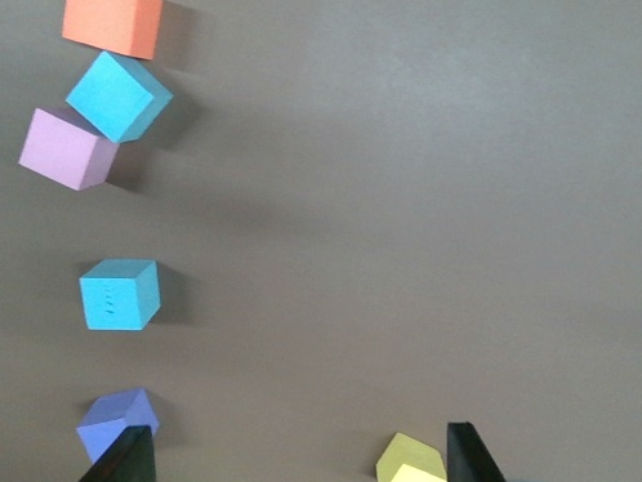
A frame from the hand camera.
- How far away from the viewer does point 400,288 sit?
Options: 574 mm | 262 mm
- 574 mm
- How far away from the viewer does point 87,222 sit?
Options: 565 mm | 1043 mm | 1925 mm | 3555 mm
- 565 mm
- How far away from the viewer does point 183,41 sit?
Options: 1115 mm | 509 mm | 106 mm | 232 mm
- 509 mm
